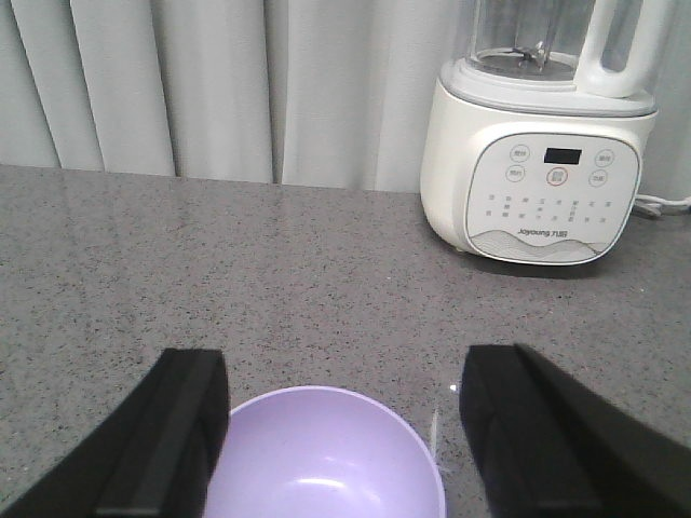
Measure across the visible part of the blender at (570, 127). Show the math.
True span: about 19.7 cm
Endpoints: (433, 104), (646, 140)
Span in the image = sqrt((646 - 433)^2 + (140 - 104)^2) = 216 px
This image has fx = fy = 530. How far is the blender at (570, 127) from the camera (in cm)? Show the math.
Depth = focal length * true span / span in the image = 530 * 19.7 / 216 = 48.3 cm
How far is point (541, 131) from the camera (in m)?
0.462
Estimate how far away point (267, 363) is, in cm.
42.4
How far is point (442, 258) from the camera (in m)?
0.566
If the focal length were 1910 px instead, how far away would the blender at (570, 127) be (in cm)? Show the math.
Depth = focal length * true span / span in the image = 1910 * 19.7 / 216 = 174.2 cm
